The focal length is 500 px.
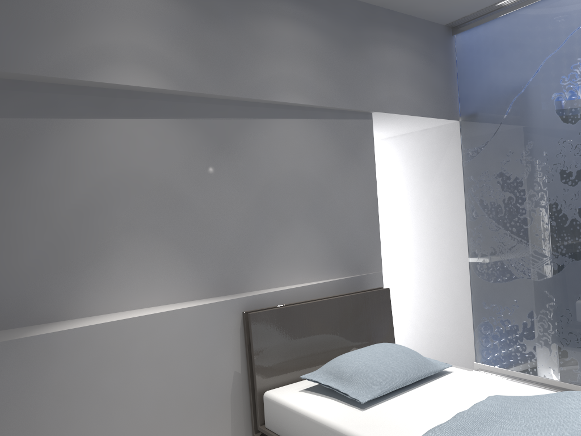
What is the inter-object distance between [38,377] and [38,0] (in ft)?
5.30

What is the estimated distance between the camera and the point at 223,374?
8.52 ft

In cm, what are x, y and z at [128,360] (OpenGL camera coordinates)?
(-73, -64, -227)

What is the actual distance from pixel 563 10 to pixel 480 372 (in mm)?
2672

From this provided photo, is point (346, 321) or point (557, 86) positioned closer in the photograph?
point (346, 321)

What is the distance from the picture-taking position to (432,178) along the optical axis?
4.29m

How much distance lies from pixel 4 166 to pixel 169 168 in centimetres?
76

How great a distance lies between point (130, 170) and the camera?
2.52 m

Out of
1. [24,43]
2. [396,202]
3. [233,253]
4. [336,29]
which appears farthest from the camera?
[396,202]

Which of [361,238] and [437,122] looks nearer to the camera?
[361,238]

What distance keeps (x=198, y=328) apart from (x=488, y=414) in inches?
53.7

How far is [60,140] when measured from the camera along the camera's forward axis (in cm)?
234

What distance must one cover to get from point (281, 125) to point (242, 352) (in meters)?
1.34

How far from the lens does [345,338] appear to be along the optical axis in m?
2.97

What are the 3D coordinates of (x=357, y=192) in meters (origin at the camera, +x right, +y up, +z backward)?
(0.45, 0.17, -3.38)

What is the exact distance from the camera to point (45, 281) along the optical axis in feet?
7.48

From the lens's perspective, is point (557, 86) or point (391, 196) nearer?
point (557, 86)

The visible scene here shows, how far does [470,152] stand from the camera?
3.94 metres

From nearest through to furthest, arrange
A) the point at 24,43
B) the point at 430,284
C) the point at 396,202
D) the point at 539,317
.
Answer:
the point at 24,43, the point at 539,317, the point at 430,284, the point at 396,202

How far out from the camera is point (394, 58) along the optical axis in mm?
3598

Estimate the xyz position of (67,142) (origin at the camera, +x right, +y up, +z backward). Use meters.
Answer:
(-1.04, 0.35, -2.36)

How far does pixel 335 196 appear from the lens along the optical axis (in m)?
3.27

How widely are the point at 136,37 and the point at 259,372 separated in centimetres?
180
